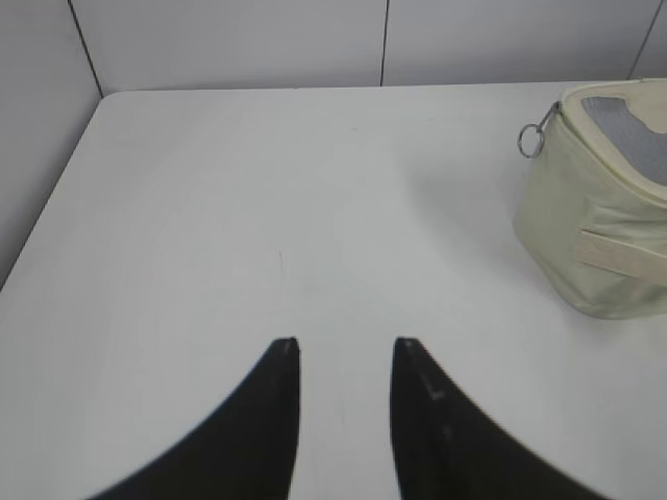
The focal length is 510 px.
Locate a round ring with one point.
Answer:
(532, 140)

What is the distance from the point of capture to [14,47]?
50.8 cm

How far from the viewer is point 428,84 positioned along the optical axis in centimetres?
74.0

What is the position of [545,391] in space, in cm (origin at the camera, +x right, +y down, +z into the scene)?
(16.0, 11.9, 39.5)

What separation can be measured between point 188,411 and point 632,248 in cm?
34.5

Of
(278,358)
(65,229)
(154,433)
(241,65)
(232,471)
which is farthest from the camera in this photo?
(241,65)

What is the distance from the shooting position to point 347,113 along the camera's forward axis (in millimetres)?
666

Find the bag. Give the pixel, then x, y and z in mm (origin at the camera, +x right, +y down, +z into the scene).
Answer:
(598, 209), at (190, -19, 374)

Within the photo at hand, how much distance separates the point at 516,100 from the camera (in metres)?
0.695

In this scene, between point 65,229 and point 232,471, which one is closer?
point 232,471

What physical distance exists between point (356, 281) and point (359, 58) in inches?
14.49

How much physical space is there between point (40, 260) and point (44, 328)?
3.18 inches

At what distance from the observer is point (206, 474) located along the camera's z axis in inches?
2.63

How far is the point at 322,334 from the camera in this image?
42.6 cm

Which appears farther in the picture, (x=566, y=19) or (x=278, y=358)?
(x=566, y=19)

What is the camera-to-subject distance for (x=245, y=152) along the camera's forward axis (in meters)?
0.601

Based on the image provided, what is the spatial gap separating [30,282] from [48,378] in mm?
107

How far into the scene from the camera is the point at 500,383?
398 mm

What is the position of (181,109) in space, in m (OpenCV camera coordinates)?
(-0.200, -0.162, 0.662)
